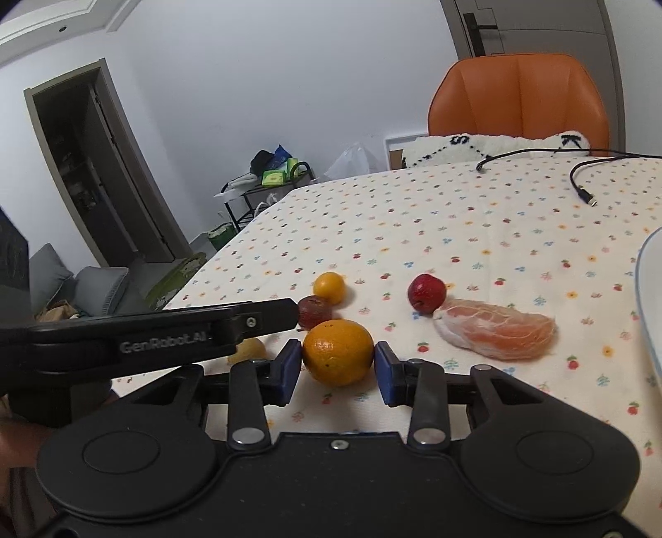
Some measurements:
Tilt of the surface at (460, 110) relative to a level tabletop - 71 deg
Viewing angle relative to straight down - 59 deg
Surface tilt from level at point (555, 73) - 60 deg
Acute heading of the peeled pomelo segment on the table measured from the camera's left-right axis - 38 deg
